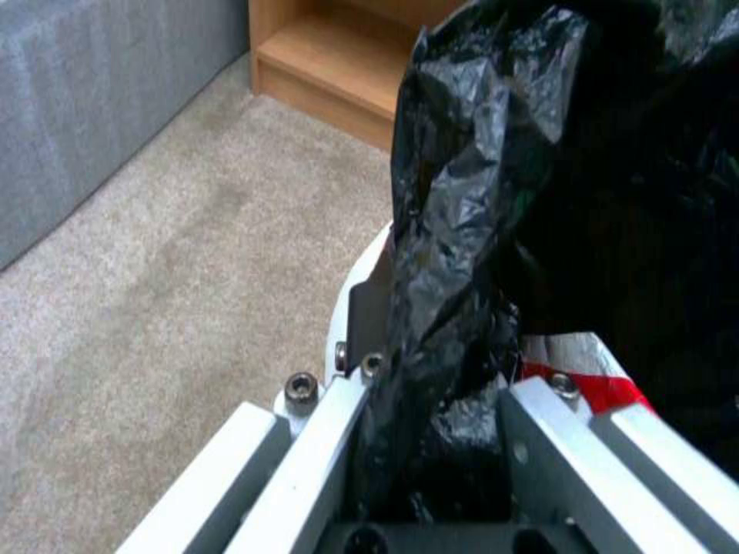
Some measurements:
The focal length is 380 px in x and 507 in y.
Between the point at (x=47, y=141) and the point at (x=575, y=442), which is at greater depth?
The point at (x=47, y=141).
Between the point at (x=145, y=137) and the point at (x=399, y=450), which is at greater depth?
The point at (x=145, y=137).
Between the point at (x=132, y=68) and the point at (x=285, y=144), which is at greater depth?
The point at (x=285, y=144).
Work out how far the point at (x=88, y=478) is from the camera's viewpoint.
~343 millimetres.
